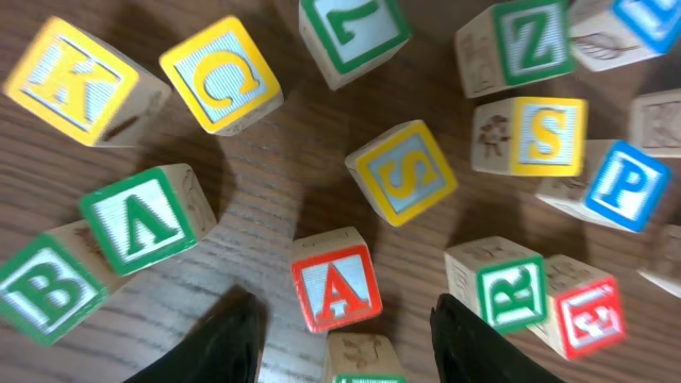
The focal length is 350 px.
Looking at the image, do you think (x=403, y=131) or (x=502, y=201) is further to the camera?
(x=502, y=201)

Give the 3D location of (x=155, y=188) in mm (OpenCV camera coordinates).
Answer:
(-63, -1, 116)

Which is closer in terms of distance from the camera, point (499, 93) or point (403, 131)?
point (403, 131)

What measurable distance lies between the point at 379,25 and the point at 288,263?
0.340 feet

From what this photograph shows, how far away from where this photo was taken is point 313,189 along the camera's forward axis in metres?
0.15

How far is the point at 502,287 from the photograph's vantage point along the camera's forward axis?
0.14 m

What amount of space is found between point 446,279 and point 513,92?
9.3 cm

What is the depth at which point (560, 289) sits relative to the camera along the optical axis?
0.14 meters

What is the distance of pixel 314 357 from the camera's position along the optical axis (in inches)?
6.39

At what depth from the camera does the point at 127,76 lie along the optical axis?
0.11 m

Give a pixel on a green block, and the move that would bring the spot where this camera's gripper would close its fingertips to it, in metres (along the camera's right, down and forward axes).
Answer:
(362, 361), offset (0.009, 0.036, 0.047)

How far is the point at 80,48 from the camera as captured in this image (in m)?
0.11

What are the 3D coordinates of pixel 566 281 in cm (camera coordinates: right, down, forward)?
(9.6, 3.8, 14.7)

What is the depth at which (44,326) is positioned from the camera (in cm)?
11.7

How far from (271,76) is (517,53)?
0.294ft

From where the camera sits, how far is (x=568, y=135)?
132 millimetres

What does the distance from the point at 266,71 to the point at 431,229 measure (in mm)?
100

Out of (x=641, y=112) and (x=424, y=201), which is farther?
(x=641, y=112)
